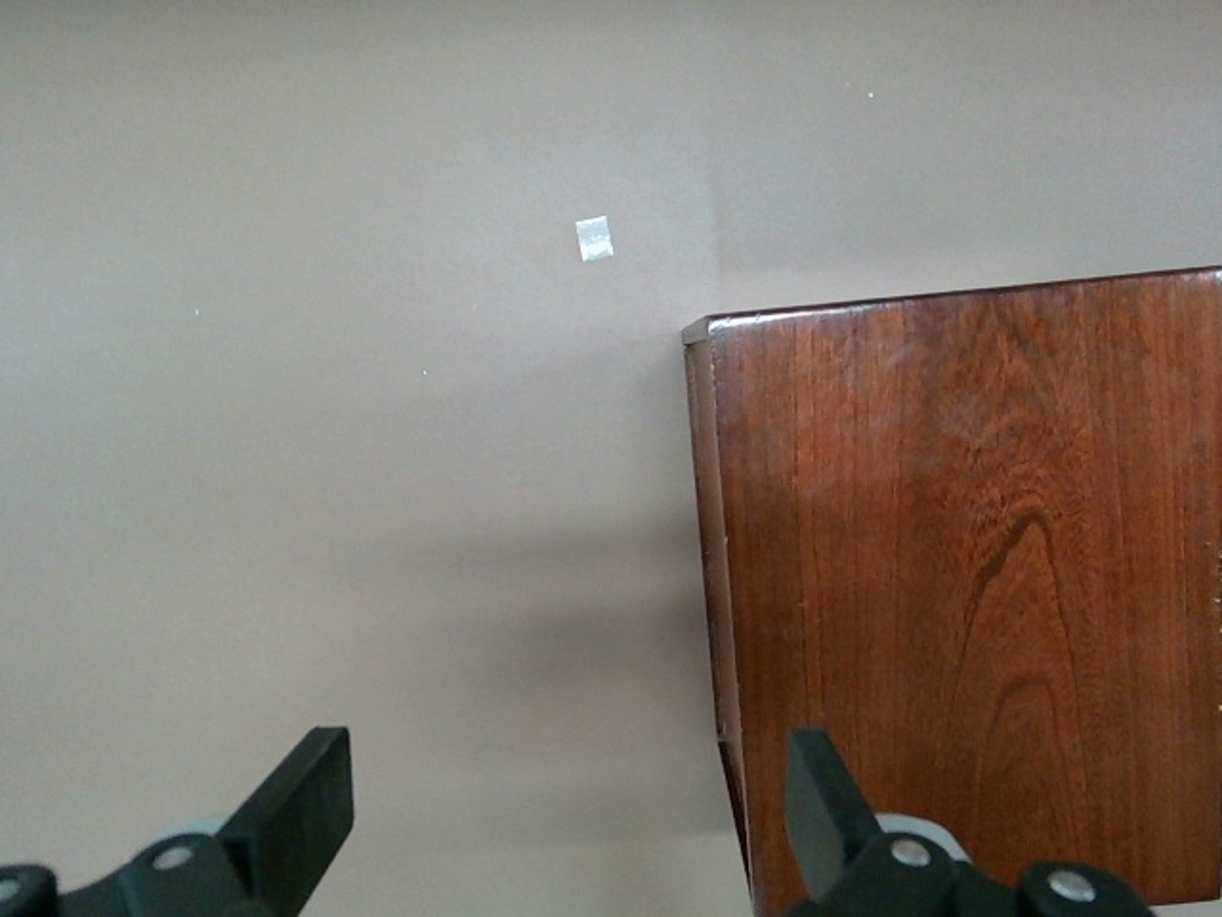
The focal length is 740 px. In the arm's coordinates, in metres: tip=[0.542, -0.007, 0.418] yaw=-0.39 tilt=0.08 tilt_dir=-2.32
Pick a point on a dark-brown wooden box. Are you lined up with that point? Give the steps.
Dark-brown wooden box: pixel (961, 488)
Going straight down, the gripper lands at: (620, 455)
Error right in the picture: about 0.178 m
Error up in the picture: about 0.012 m, ignoring height (the point only appears below the landing spot because of the viewpoint)
Picture right, in the arm's axes = (cos(yaw), sin(yaw)) = (cos(-0.39), sin(-0.39)) = (0.925, -0.380)
Picture up, in the arm's axes = (-sin(yaw), cos(yaw)) = (0.380, 0.925)
Move = error right * picture right + error up * picture up = 0.178 * (0.925, -0.380) + 0.012 * (0.380, 0.925) = (0.169, -0.057) m
Target = tip + move = (0.542, -0.007) + (0.169, -0.057) = (0.711, -0.064) m
Distance to move = sqrt(0.169^2 + (-0.057)^2) = 0.178 m
Lined up (within 0.02 m)? 0.178 >= 0.02, so no
